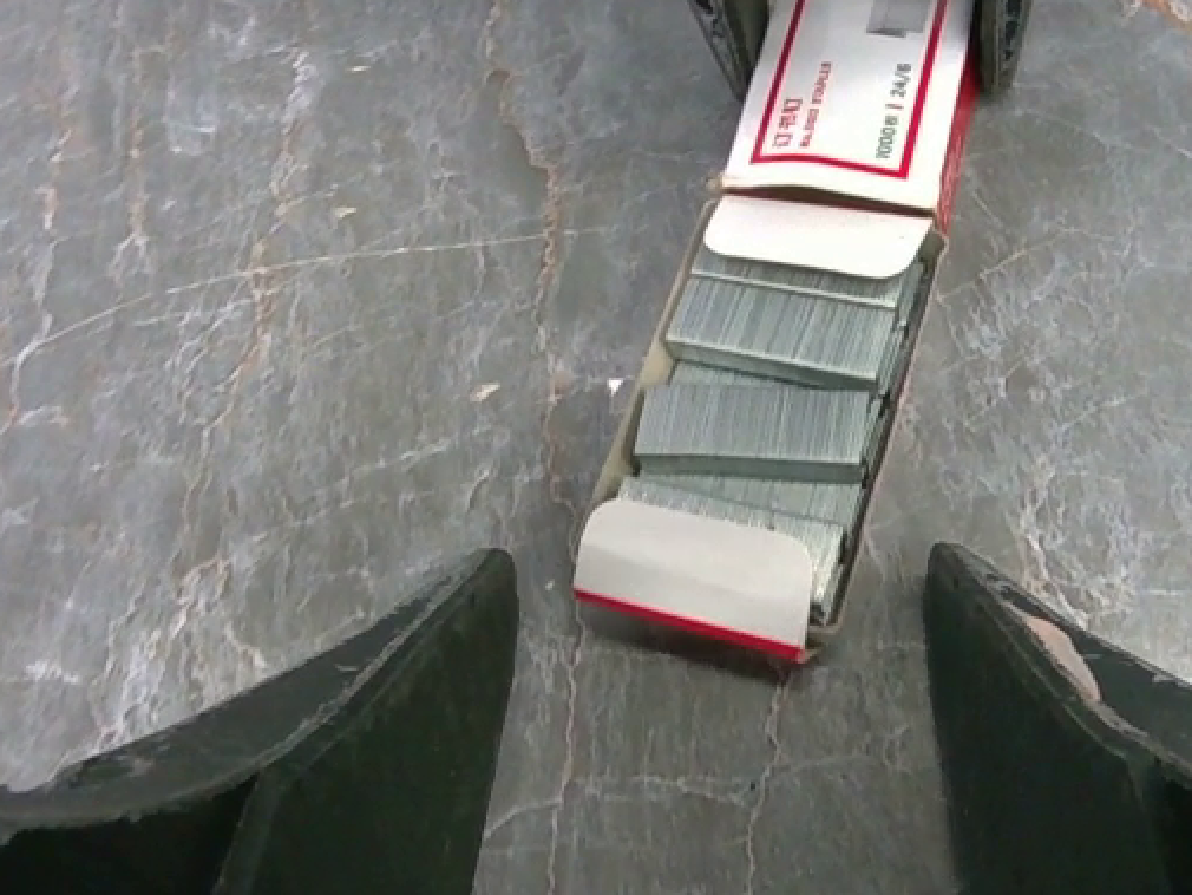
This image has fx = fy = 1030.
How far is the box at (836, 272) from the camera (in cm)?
17.1
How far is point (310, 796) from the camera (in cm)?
7.4
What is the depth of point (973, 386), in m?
0.165
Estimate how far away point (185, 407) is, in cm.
19.6
